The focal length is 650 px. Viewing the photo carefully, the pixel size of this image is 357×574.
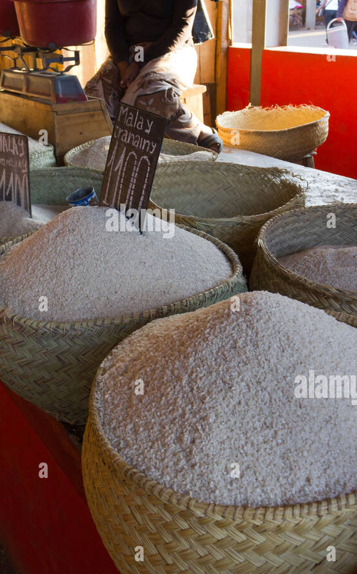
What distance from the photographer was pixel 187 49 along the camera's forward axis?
299cm

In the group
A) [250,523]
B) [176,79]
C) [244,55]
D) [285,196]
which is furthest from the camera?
[244,55]

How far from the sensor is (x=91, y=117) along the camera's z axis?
2.03 m

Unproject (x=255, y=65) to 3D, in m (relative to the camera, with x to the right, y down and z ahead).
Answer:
(0.52, -1.50, 4.34)

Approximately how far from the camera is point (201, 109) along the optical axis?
4.29 metres

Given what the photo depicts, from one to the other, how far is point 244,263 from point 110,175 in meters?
0.33

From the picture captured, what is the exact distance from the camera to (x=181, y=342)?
73cm

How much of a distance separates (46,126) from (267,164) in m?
0.85

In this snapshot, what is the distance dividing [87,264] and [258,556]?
519mm

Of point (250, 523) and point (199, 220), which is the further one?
point (199, 220)

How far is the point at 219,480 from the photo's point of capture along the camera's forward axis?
1.94 feet

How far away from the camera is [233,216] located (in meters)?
1.53

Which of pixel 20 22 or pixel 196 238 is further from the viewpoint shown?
pixel 20 22

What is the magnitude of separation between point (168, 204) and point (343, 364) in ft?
2.95

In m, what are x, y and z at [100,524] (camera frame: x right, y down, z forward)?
(-0.08, 0.24, 0.66)

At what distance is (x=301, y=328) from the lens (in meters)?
0.71

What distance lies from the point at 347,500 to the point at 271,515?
0.21 feet

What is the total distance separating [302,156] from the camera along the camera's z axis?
284cm

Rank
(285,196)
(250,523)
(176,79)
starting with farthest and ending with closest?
(176,79) → (285,196) → (250,523)

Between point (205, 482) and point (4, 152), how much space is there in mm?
968

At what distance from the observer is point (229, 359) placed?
0.68 meters

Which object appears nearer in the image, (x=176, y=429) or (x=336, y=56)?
(x=176, y=429)

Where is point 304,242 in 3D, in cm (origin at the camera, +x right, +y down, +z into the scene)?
(24, -8, 122)
